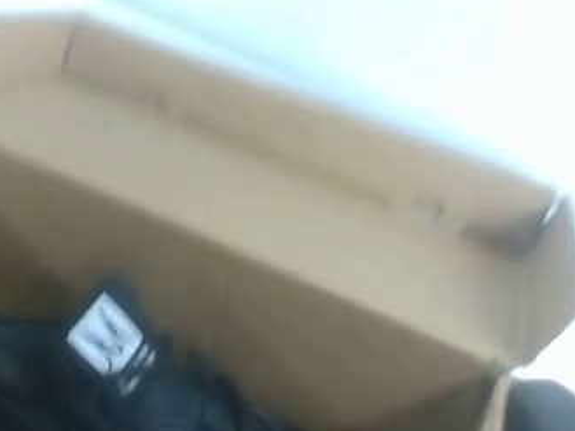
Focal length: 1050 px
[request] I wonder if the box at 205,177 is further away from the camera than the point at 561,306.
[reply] yes
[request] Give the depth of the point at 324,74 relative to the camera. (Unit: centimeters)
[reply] 74.7 centimeters
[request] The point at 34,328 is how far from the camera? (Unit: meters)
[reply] 0.484 meters
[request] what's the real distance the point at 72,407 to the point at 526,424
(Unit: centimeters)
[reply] 37.7 centimeters
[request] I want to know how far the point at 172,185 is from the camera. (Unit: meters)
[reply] 0.515 meters
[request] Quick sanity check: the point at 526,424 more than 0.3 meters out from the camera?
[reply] no
